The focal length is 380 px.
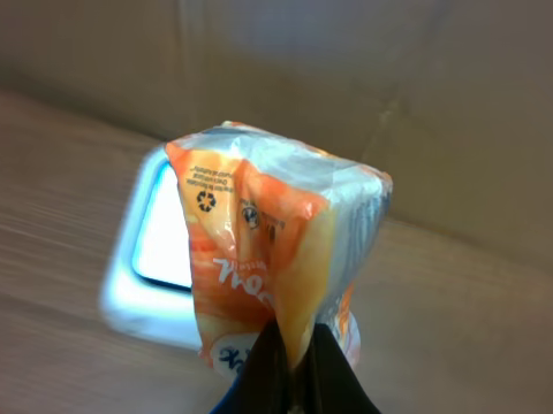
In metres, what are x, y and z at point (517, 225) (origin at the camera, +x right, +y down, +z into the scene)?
(0.220, 0.017, 0.324)

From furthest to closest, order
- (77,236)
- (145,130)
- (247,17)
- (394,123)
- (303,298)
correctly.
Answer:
1. (145,130)
2. (77,236)
3. (394,123)
4. (247,17)
5. (303,298)

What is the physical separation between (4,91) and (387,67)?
0.359 metres

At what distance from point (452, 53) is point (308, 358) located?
0.662 feet

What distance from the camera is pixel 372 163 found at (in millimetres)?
313

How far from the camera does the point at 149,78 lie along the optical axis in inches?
11.97

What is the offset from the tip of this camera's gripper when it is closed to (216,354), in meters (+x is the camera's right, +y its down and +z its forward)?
(-0.022, 0.005, 0.007)

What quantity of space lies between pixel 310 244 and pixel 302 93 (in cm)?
21.9

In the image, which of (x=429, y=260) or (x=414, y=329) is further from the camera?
(x=429, y=260)

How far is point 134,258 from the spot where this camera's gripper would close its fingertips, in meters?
0.174

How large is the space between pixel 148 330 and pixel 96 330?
4.1 cm

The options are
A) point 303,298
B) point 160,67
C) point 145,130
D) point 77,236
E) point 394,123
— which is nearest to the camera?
point 303,298

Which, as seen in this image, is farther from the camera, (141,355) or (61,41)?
(61,41)

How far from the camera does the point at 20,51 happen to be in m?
0.330

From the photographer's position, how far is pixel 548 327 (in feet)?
1.029

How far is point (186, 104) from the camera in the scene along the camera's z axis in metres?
0.315

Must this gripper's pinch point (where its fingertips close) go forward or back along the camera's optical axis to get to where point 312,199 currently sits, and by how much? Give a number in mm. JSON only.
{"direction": "back", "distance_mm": 24}

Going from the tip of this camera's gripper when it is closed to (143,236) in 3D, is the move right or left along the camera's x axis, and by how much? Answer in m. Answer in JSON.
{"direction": "left", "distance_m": 0.090}

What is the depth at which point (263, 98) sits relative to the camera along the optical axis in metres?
0.286

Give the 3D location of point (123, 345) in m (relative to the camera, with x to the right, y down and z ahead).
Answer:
(-0.110, 0.101, 0.279)

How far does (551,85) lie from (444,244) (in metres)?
0.173

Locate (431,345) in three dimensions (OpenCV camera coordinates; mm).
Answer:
(128, 114, 298)

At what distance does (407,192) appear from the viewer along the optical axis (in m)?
0.331

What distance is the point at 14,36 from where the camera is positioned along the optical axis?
1.036 feet

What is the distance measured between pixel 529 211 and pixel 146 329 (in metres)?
0.320

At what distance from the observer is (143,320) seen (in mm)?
258

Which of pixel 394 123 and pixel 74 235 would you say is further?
pixel 74 235
